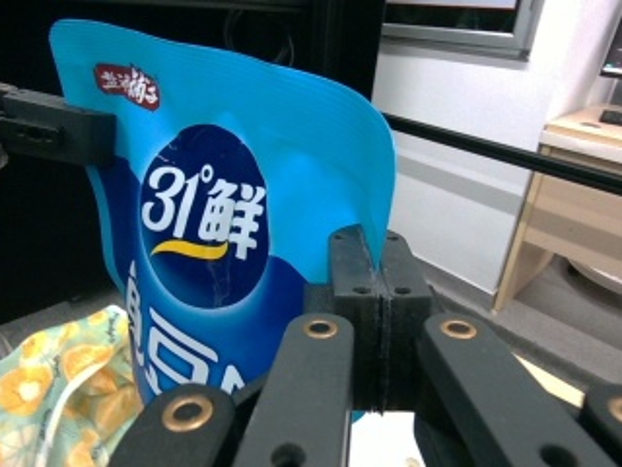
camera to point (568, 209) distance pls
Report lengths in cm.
Somewhere near 134 centimetres.
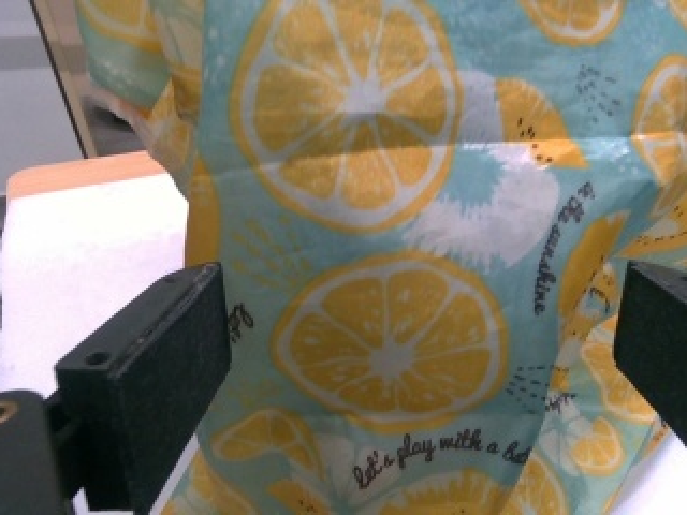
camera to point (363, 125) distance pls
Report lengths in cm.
Somewhere near 10 centimetres.
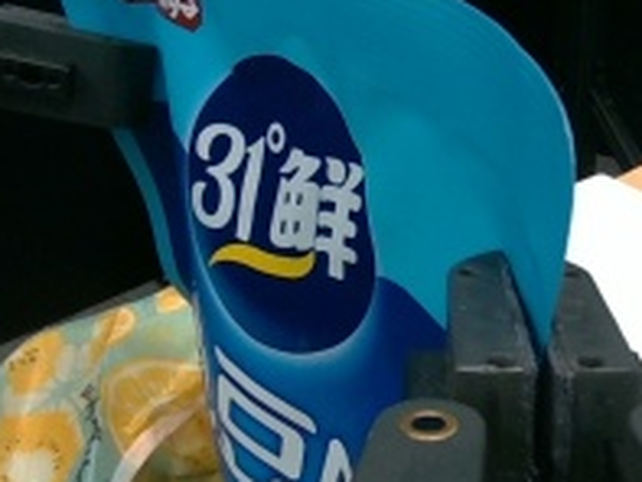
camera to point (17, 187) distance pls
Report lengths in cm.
Somewhere near 124 centimetres.
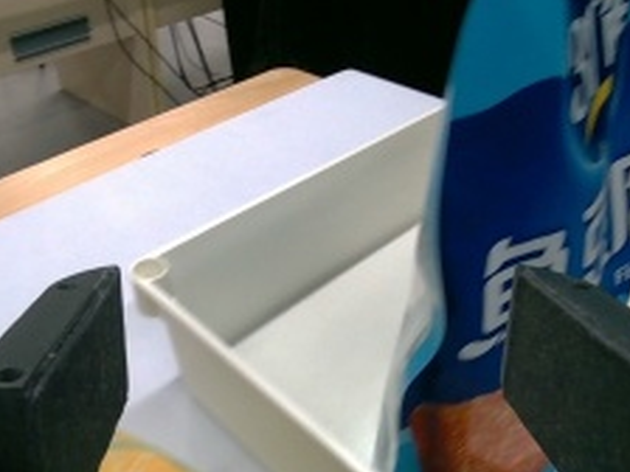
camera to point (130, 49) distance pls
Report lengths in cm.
Somewhere near 165 centimetres.
